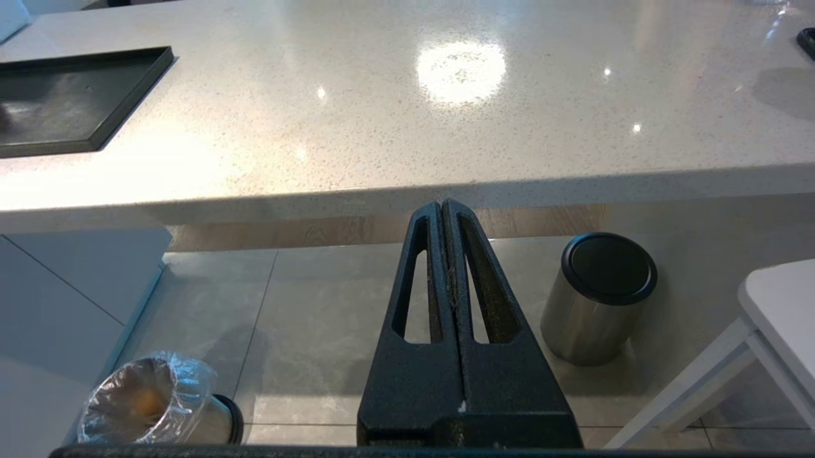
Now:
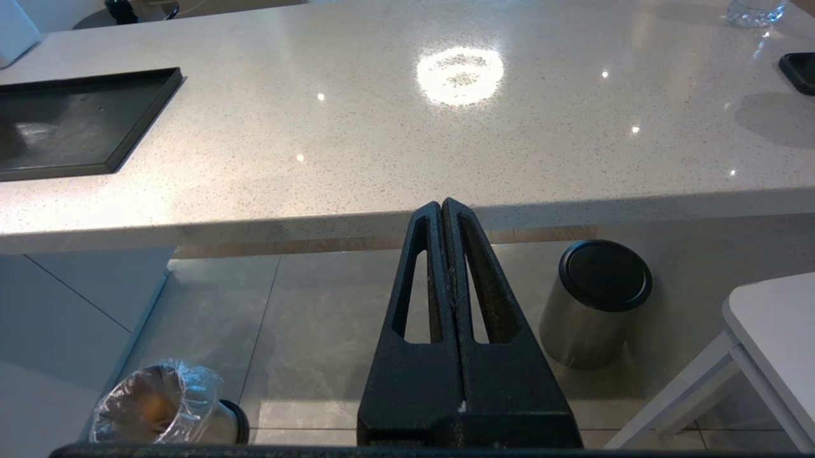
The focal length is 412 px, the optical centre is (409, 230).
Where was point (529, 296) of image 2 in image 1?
[530, 291]
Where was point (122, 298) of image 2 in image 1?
[115, 289]
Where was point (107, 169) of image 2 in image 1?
[91, 147]
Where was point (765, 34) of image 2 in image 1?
[781, 11]
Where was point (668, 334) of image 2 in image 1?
[674, 329]
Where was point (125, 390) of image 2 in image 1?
[115, 383]
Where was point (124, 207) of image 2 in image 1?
[107, 184]
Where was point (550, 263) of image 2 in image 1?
[552, 257]
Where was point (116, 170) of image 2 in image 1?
[100, 148]
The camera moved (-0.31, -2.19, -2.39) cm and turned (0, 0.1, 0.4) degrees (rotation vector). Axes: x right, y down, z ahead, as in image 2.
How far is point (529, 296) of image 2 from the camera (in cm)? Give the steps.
Same point in image 1: (530, 291)
Lens distortion: small
With the camera's turn undone = (530, 291) rotated by (0, -0.1, -0.4) degrees = (530, 290)
Shift in y = 290 - 296 = -6 px, too small to triangulate
Depth by eye ≈ 123.9 cm
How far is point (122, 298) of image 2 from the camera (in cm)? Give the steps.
Same point in image 1: (115, 289)
Lens distortion: small
With the camera's turn undone = (115, 289) rotated by (0, -0.1, -0.4) degrees = (114, 291)
Shift in x = 114 - 122 = -8 px, too small to triangulate
Depth by eye ≈ 117.1 cm
